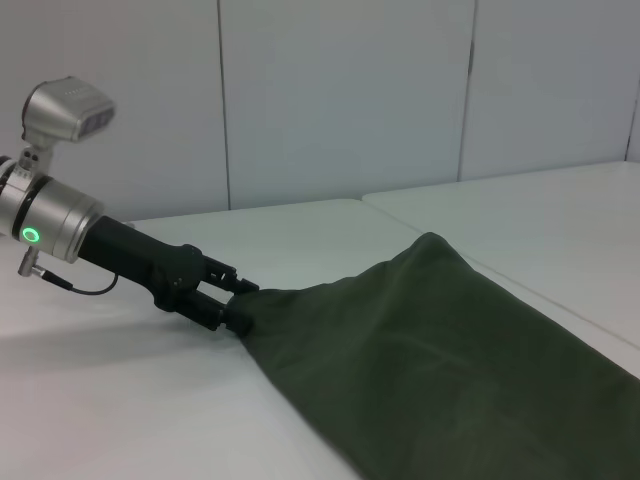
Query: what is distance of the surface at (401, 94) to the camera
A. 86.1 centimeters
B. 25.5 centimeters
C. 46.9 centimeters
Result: A
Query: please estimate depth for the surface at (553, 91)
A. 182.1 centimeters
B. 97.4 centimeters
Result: B
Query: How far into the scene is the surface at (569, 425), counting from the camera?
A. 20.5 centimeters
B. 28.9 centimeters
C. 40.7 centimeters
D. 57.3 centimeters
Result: C
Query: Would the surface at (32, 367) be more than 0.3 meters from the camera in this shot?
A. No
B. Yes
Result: B
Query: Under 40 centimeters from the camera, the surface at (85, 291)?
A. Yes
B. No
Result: B
